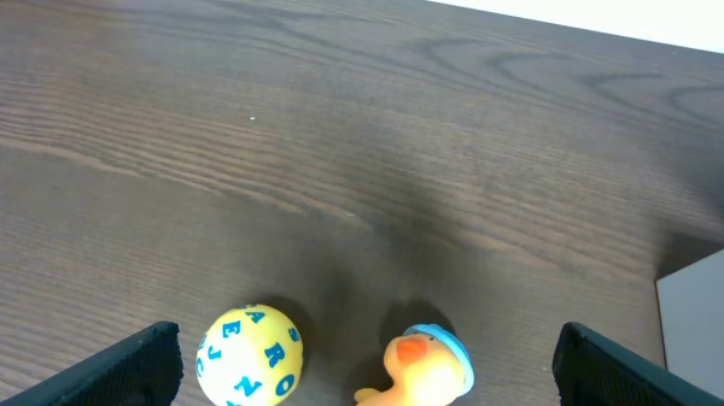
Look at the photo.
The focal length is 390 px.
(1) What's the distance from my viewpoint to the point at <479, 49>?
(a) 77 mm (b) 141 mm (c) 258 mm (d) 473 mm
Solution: d
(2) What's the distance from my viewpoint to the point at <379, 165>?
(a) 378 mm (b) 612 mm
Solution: a
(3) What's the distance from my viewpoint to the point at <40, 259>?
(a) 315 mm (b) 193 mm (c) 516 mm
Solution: a
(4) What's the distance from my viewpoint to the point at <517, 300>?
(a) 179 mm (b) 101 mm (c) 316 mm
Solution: c
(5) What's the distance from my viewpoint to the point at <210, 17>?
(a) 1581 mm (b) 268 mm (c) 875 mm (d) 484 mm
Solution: d
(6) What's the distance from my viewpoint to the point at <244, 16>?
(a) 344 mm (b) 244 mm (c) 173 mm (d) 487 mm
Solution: d
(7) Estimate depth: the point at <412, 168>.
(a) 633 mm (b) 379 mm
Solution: b
